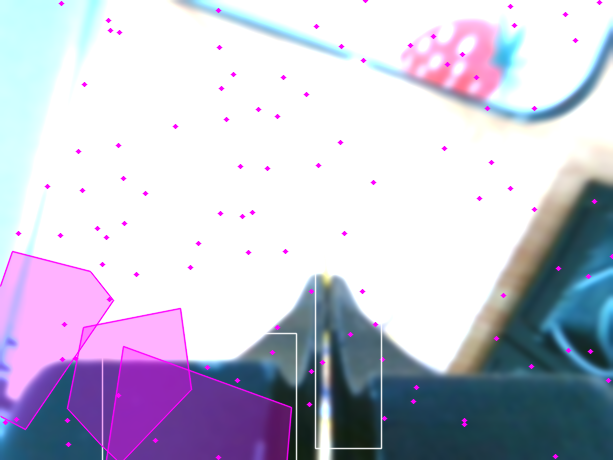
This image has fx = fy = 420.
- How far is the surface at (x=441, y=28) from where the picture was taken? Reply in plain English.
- 11.0 in from the camera.
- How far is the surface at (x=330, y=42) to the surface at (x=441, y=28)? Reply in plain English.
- Looks like 3.0 in.
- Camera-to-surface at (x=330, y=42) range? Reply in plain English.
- Depth: 11.6 in.
